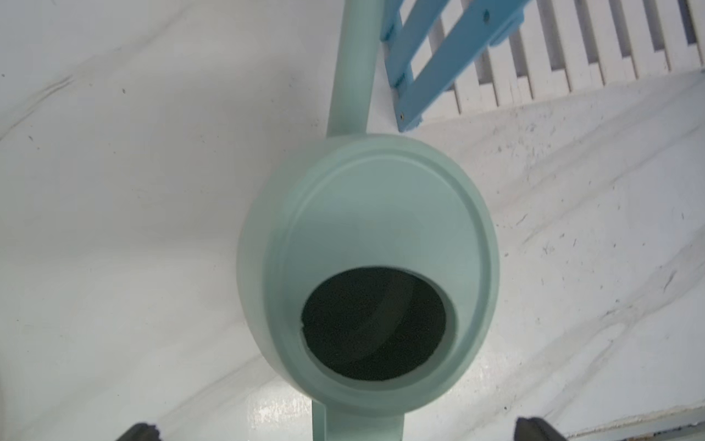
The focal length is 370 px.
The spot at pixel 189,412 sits 10.3 inches from the camera.
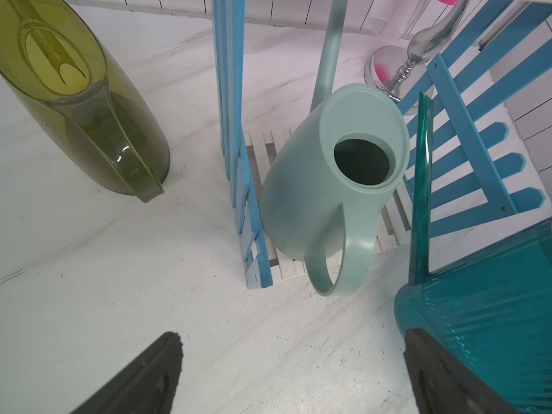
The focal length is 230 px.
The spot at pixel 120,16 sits 14.8 inches from the camera.
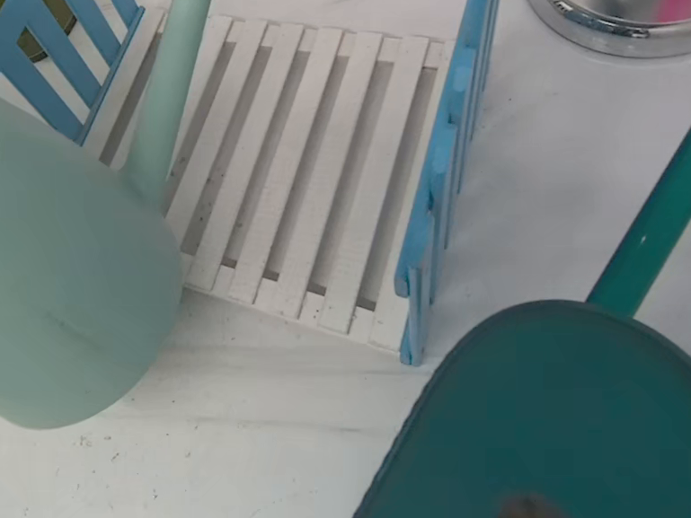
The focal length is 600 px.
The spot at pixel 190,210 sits 17.2 inches from the camera.
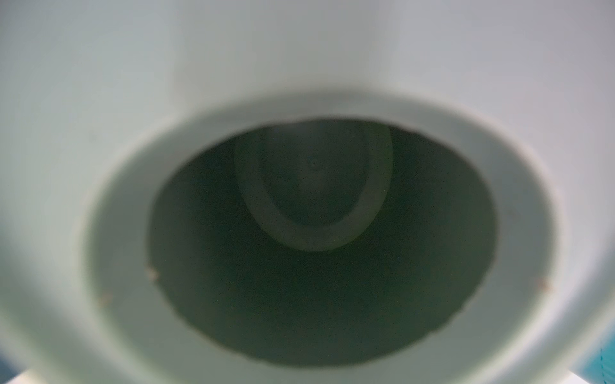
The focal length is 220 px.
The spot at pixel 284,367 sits 2.4 inches from the camera.
